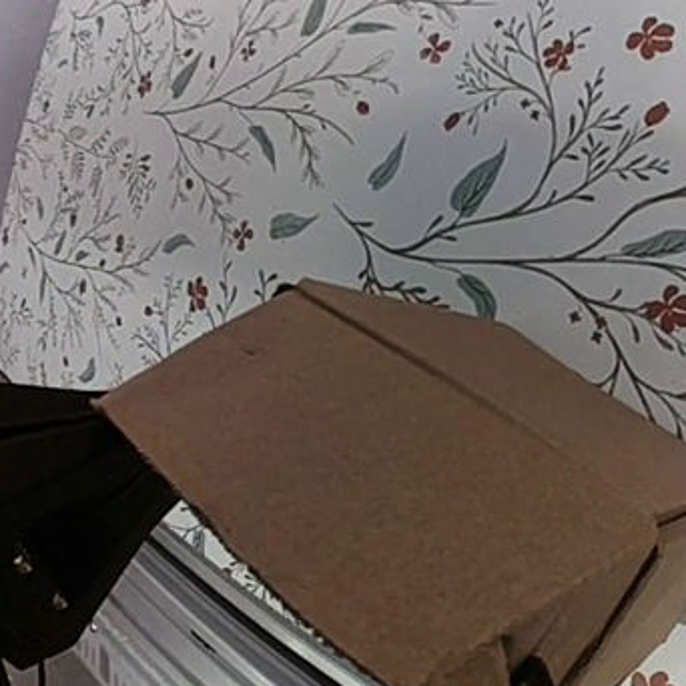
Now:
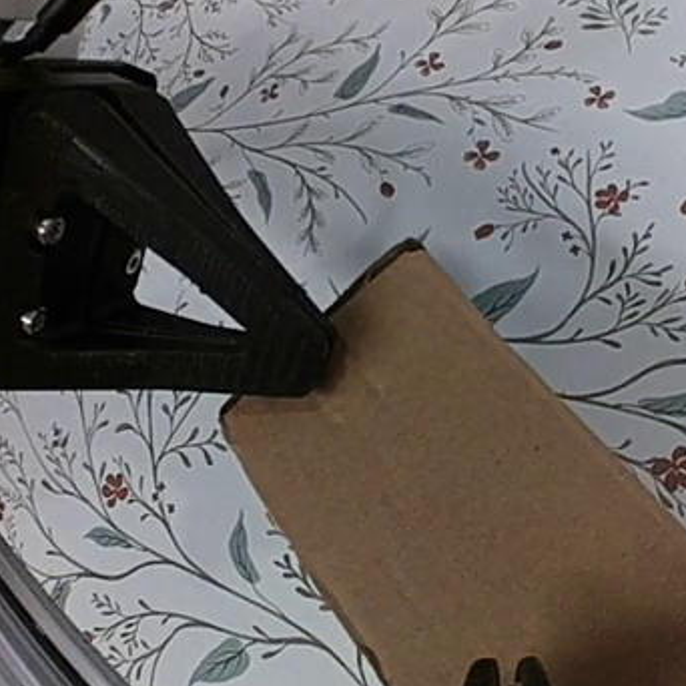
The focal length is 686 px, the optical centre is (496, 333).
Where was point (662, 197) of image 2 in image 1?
[607, 38]
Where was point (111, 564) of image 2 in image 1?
hidden
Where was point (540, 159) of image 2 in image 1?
[487, 35]
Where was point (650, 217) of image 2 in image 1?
[599, 62]
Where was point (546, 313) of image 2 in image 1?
[521, 184]
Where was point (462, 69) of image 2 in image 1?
out of view
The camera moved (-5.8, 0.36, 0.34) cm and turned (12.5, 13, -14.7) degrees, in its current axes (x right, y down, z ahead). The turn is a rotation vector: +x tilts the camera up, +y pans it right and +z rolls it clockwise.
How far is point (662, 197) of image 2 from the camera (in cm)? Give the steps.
In image 1: (607, 38)
Lens distortion: too large to triangulate
Depth by eye ≈ 24.9 cm
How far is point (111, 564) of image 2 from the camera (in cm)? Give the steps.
In image 1: hidden, so can't triangulate
Depth by eye ≈ 25.3 cm
